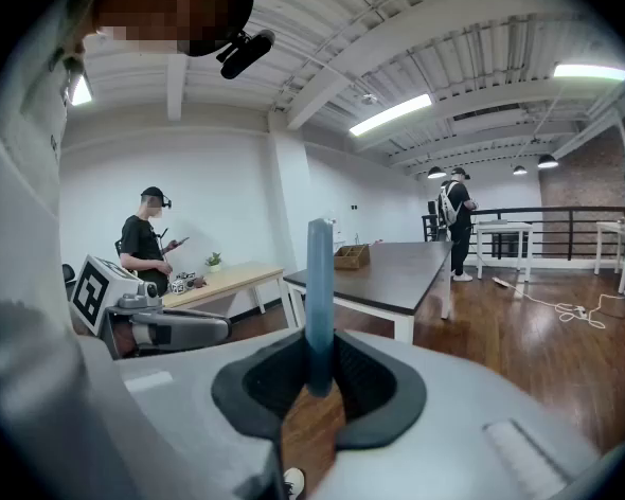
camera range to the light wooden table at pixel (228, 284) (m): 1.0
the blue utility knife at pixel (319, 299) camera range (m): 0.1
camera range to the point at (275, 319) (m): 1.9
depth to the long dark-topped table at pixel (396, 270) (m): 0.8
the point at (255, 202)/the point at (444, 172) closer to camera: point at (255, 202)
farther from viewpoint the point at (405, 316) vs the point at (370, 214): point at (370, 214)
